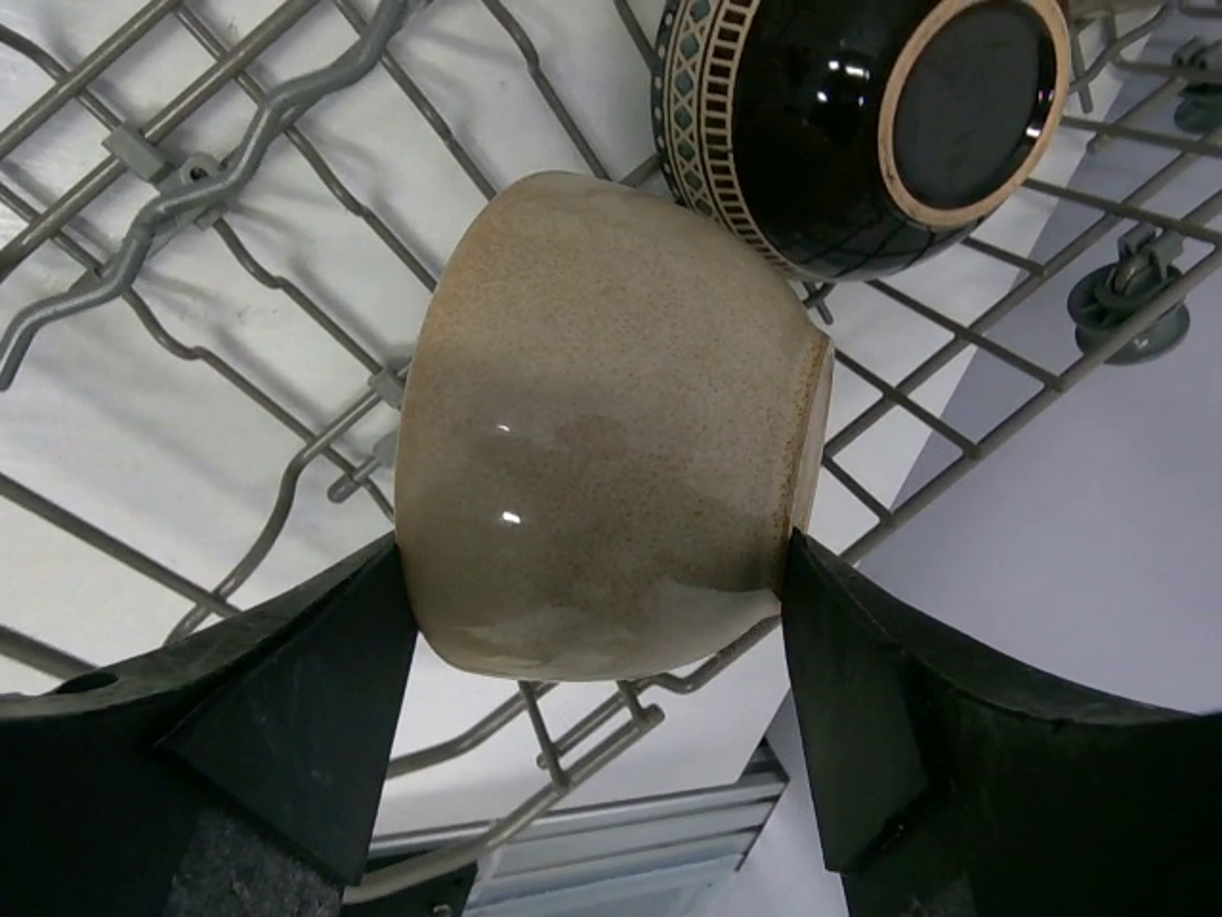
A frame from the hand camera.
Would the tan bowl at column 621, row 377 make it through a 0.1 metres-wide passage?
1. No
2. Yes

2

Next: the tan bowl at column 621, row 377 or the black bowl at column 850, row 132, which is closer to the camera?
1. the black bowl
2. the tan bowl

2

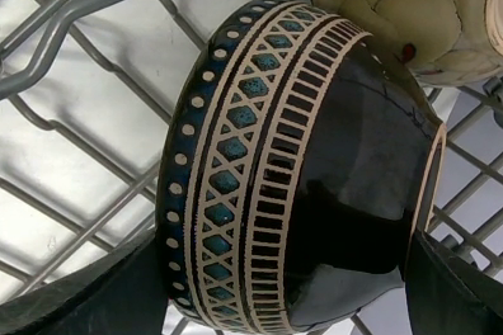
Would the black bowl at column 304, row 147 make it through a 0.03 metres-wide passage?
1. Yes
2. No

2

